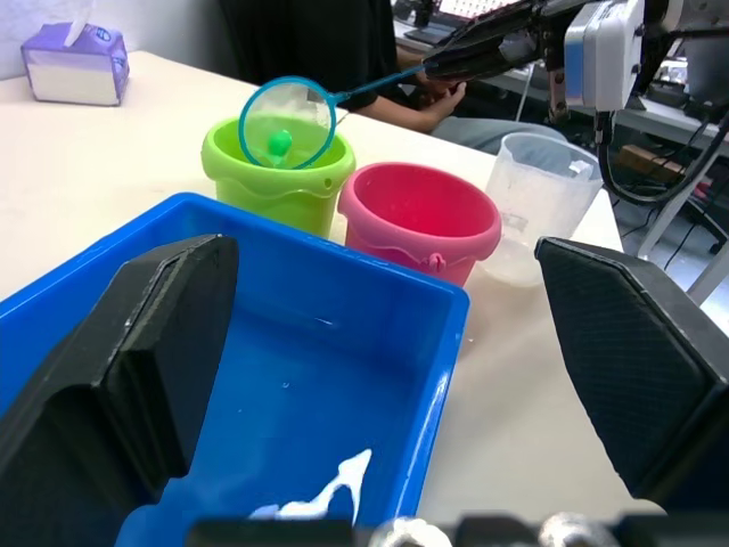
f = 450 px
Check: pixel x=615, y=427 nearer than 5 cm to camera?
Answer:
No.
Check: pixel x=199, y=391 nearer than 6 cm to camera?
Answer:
No.
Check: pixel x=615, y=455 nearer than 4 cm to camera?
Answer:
No.
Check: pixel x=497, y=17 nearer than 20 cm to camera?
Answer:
No.
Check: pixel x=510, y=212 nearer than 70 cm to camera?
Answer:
Yes.
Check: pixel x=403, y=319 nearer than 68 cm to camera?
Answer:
Yes.
